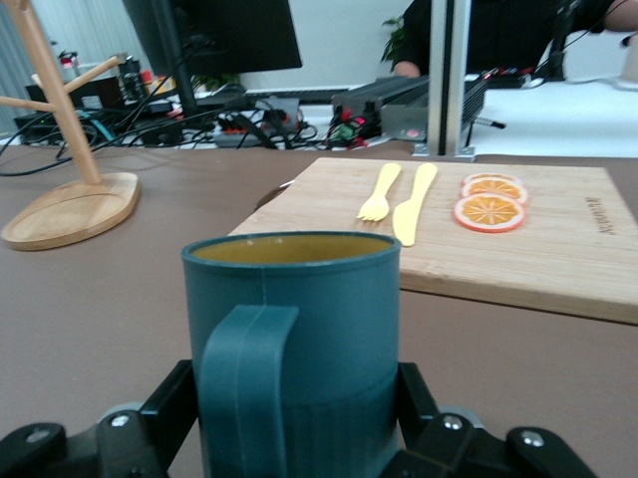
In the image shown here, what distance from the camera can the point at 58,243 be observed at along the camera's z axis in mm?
403

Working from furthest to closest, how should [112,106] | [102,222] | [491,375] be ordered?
[112,106] > [102,222] > [491,375]

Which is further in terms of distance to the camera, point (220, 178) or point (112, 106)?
point (112, 106)

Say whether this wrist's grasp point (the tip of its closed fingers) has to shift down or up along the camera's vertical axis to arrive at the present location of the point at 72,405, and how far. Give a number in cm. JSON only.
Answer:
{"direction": "down", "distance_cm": 3.2}

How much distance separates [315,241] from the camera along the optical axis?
0.533ft

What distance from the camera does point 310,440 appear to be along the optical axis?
0.11 metres

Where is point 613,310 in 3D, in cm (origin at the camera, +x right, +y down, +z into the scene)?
(17.9, 4.1, 23.6)

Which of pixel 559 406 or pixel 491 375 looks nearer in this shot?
pixel 559 406

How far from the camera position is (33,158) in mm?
762

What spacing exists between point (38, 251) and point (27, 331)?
0.496ft

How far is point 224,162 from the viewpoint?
608 mm

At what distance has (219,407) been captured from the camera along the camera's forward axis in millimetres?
91

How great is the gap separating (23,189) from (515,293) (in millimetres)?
691

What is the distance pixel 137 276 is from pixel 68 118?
12.01 inches

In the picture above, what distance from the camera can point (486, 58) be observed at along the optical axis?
109.1 cm

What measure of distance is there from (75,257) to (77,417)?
21.5 cm

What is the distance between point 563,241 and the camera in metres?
0.29

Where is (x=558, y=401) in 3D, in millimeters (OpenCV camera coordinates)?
(120, 80, 194)

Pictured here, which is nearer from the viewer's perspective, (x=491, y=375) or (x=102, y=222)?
(x=491, y=375)

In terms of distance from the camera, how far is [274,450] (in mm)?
90

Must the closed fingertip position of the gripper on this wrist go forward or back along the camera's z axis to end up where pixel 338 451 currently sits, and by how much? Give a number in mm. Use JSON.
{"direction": "back", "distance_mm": 53}

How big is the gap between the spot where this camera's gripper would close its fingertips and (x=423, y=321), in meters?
0.12

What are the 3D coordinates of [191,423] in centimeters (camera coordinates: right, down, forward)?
(-4.9, 6.7, 14.3)

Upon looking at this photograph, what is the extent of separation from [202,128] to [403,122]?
1.582ft

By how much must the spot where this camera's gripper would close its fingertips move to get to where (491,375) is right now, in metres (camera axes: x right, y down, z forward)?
(0.104, 0.011, 0.048)

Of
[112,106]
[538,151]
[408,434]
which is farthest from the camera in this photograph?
[112,106]

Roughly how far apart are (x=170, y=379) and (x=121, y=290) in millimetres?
221
